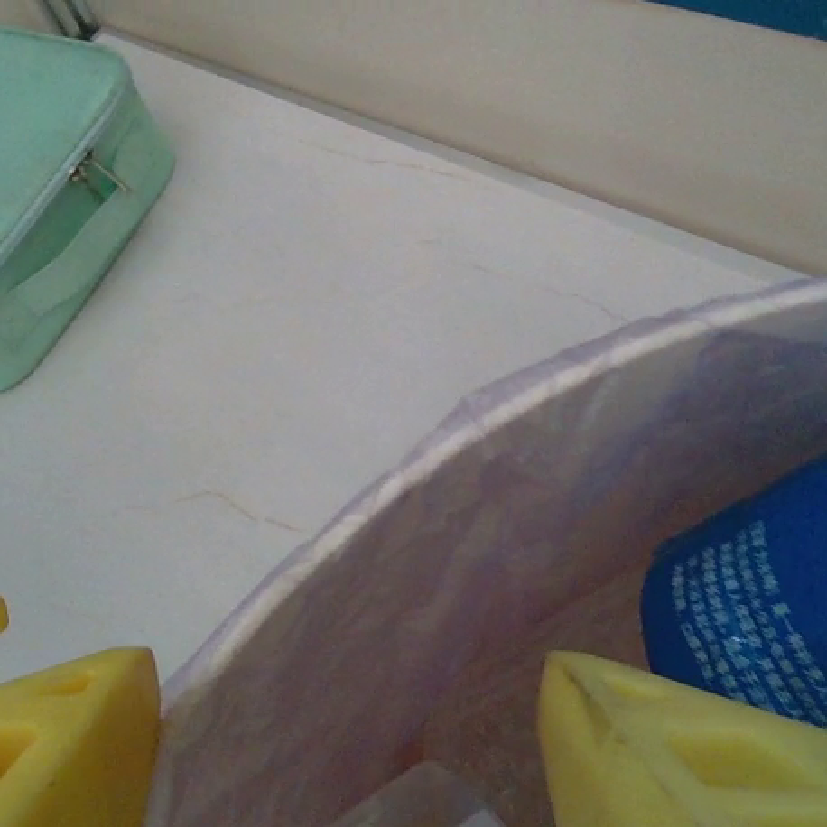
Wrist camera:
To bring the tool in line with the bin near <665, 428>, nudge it right.
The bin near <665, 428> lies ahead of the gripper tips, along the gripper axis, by 3.8 centimetres.
